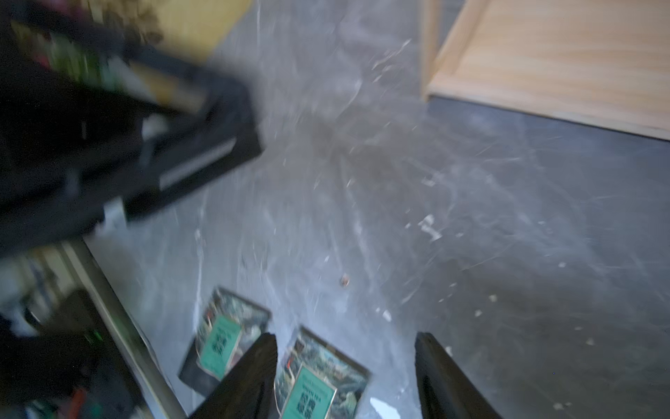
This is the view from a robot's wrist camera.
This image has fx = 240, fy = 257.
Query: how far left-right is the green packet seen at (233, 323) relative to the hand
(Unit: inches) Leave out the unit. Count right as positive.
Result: -4.7
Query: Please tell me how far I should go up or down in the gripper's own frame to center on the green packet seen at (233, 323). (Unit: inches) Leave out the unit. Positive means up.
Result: -5.1
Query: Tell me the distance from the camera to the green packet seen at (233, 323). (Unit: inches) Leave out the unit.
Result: 10.1
